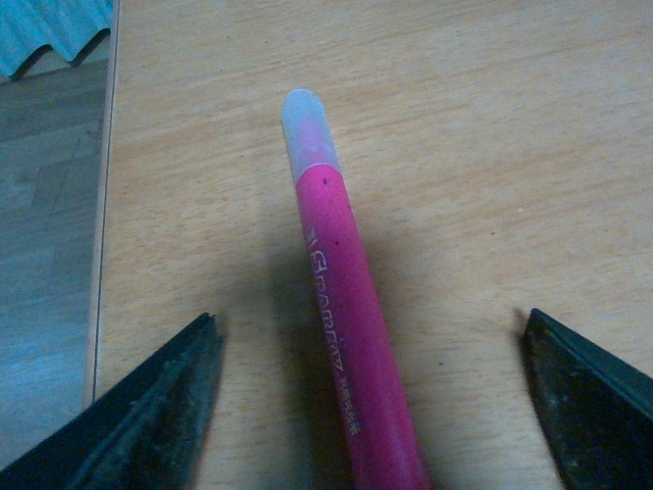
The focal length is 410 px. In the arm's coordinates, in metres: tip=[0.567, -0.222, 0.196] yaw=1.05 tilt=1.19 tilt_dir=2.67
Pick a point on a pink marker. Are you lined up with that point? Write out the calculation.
Pink marker: at (342, 305)
Spot straight below the gripper: (361, 336)
Error right in the picture ≈ -0.004 m
Error up in the picture ≈ 0.006 m
Picture right, in the arm's axes = (cos(yaw), sin(yaw)) = (cos(1.05), sin(1.05)) = (0.498, 0.867)
Picture up, in the arm's axes = (-sin(yaw), cos(yaw)) = (-0.867, 0.498)
Move = error right × picture right + error up × picture up = -0.004 × (0.498, 0.867) + 0.006 × (-0.867, 0.498) = (-0.007, 0.000) m
New position = tip + move = (0.567, -0.222) + (-0.007, 0.000) = (0.560, -0.222) m
Distance to move = √((-0.007)² + 0.000²) = 0.007 m
Lined up (within 0.02 m)? 0.007 < 0.02, so yes
